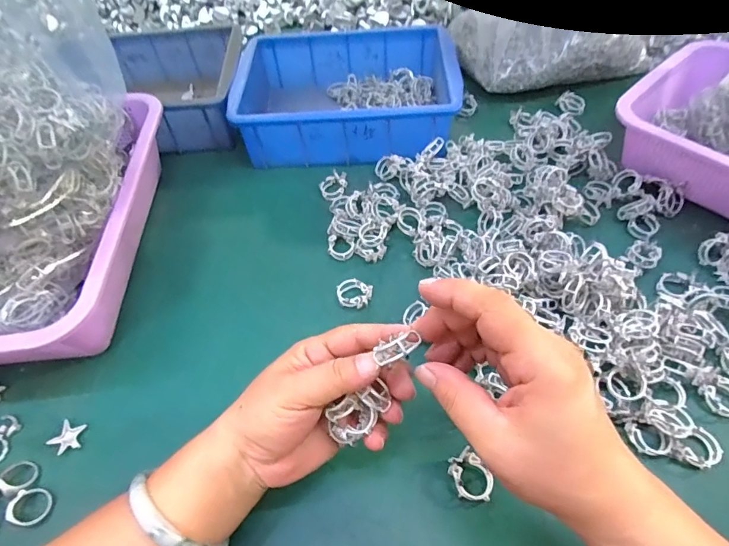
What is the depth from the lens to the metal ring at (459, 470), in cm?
29.2
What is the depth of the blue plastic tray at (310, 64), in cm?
51.5
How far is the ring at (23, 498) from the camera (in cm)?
30.1
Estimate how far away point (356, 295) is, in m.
0.382
